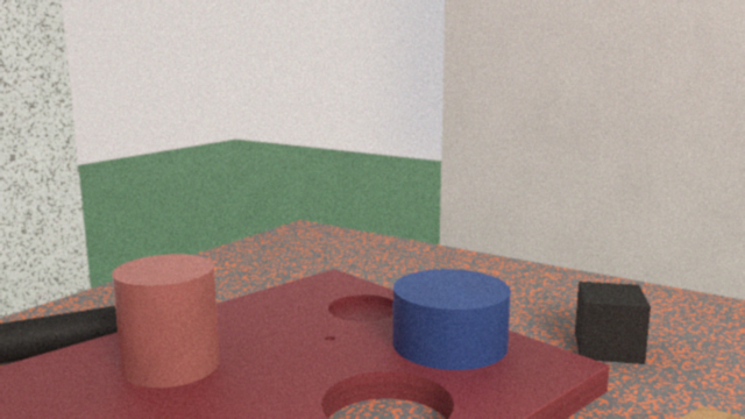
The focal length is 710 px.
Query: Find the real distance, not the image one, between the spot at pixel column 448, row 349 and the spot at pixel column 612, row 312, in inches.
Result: 3.4 inches
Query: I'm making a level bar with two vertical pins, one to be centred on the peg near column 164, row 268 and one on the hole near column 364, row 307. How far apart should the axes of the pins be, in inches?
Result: 4.1 inches
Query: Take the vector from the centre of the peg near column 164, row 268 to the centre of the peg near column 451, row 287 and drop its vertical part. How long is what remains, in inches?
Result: 4.8 inches
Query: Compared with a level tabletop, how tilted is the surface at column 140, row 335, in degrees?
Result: 90°
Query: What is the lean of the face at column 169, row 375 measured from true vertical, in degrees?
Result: 0°
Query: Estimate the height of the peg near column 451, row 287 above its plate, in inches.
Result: 1.1 inches
